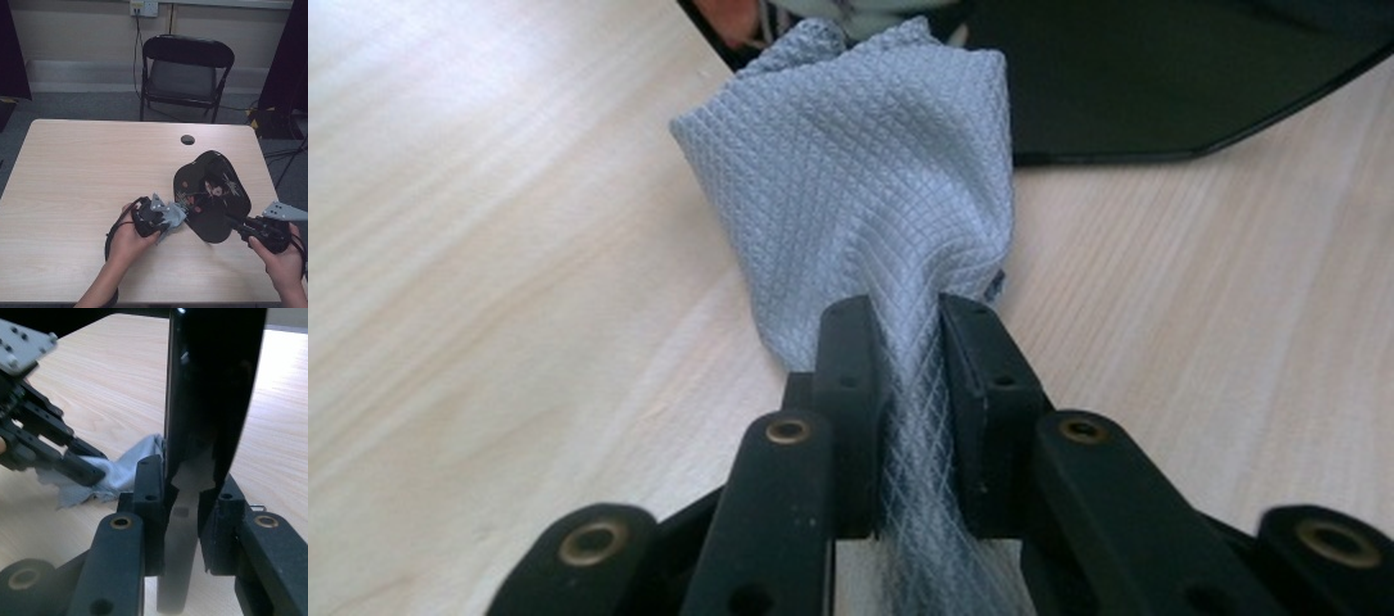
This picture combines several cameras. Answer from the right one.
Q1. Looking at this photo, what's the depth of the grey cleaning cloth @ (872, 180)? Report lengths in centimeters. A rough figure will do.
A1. Roughly 9 cm.

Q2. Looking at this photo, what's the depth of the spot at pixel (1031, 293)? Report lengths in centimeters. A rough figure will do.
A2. Roughly 14 cm.

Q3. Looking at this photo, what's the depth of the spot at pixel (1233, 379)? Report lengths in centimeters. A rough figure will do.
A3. Roughly 13 cm.

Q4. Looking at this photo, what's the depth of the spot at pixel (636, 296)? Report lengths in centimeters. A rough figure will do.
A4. Roughly 13 cm.

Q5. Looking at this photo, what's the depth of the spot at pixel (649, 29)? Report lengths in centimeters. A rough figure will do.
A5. Roughly 17 cm.

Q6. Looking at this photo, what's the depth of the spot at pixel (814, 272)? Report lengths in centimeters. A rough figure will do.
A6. Roughly 10 cm.

